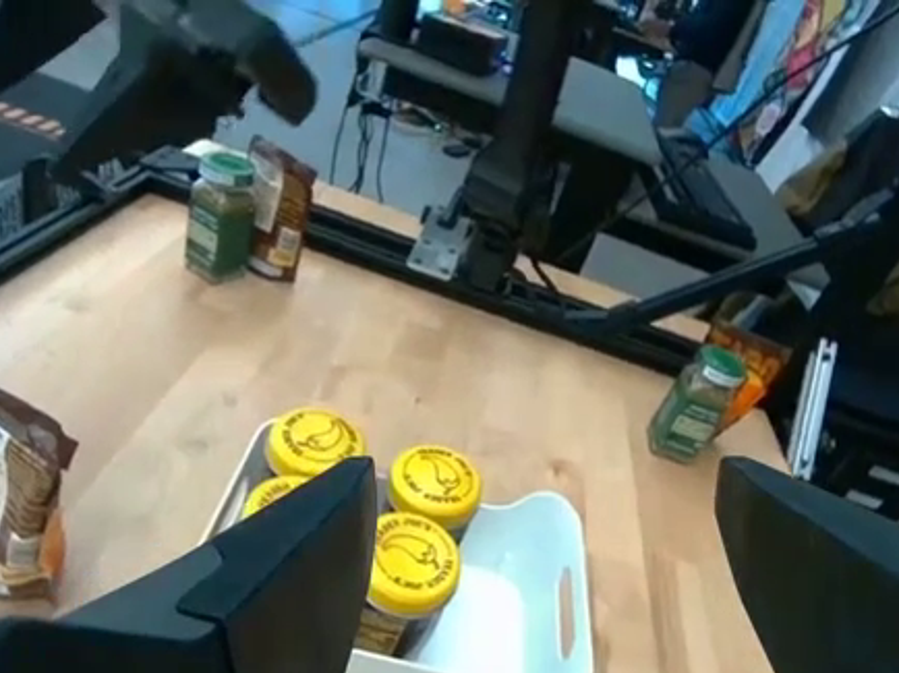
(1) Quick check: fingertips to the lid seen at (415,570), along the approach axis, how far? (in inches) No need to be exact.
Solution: 6 inches
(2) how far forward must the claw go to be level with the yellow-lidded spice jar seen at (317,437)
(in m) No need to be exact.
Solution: 0.21 meters
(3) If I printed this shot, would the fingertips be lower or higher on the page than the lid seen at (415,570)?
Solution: higher
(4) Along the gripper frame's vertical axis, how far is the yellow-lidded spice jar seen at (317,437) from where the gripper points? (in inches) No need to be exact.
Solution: 3 inches down
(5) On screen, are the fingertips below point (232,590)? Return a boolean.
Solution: false
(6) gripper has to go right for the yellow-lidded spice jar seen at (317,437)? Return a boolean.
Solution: false
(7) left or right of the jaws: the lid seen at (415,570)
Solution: left
